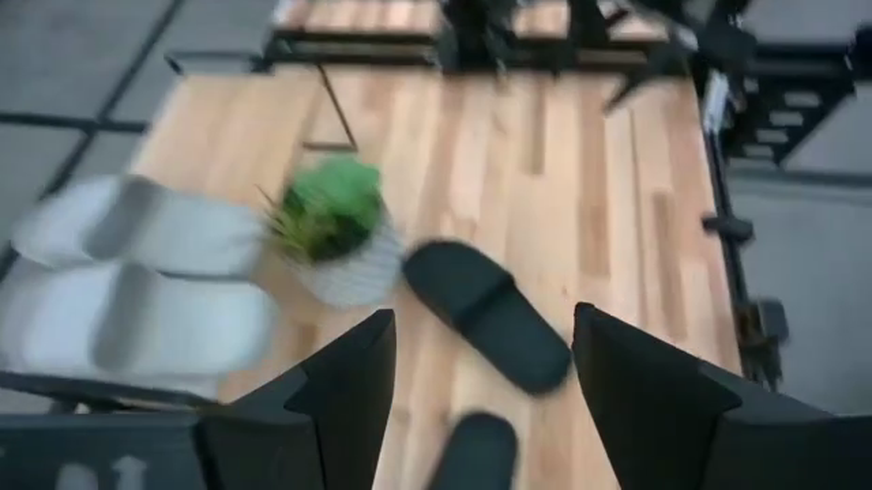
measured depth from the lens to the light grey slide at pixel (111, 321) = 36.6 cm
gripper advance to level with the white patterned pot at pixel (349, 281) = 35.0 cm
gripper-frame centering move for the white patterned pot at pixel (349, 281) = 11.2 cm left and 14.4 cm down
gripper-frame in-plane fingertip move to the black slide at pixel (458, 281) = 0.9 cm right and 15.3 cm down
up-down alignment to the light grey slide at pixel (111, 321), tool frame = 12.7 cm down
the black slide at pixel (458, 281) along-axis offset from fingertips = 37.1 cm
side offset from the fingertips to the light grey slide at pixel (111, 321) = 28.7 cm left
